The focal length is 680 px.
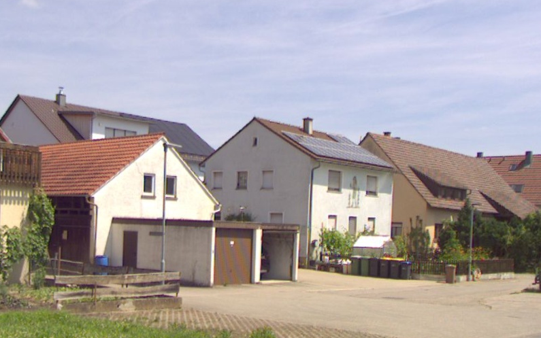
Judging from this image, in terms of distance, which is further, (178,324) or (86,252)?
(86,252)

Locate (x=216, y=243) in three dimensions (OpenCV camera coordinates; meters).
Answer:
(-2.12, 2.79, 26.45)

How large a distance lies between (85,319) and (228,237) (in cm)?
1469

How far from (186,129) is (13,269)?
35.5m

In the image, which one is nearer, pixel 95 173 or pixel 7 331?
pixel 7 331

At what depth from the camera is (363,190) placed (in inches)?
1871

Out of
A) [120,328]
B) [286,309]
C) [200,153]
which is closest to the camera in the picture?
[120,328]

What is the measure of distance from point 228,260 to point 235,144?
1993 centimetres

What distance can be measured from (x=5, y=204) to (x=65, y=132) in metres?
22.7

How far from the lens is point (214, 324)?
14195 mm

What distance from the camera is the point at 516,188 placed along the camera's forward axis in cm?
7619

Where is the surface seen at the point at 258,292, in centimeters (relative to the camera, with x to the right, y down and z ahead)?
(-42, 425, 2434)

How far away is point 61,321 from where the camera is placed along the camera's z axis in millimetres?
12035

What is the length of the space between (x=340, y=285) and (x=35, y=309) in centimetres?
1843

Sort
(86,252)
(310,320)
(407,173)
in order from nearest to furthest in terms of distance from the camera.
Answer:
(310,320), (86,252), (407,173)

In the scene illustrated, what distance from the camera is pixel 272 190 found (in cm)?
4418

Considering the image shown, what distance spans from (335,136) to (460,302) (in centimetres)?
2822

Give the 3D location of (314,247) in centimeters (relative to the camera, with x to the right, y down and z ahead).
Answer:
(265, 471, 4280)

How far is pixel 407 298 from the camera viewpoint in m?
24.5

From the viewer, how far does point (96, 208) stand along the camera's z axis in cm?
2888

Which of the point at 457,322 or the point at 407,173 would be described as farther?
the point at 407,173

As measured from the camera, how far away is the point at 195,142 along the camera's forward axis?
5458cm

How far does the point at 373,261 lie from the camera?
39136 mm
